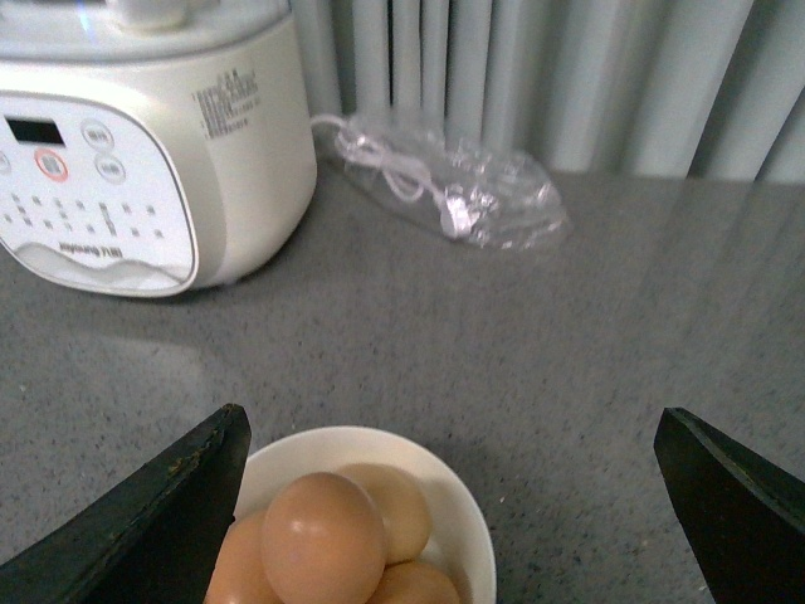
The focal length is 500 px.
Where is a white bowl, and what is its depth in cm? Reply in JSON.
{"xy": [459, 546], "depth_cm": 20.0}
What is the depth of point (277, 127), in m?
0.344
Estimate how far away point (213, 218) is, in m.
0.314
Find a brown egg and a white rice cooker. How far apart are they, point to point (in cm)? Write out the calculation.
Brown egg: at (322, 525), depth ≈ 15.4 cm
White rice cooker: at (157, 157), depth ≈ 27.6 cm
Difference in the image plane ≈ 18.7 cm
Depth difference = 27.6 - 15.4 = 12.2 cm
Distance = √(difference in the image plane² + depth difference²) = √(18.7² + 12.2²) = 22.3 cm
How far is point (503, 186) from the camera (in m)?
0.425
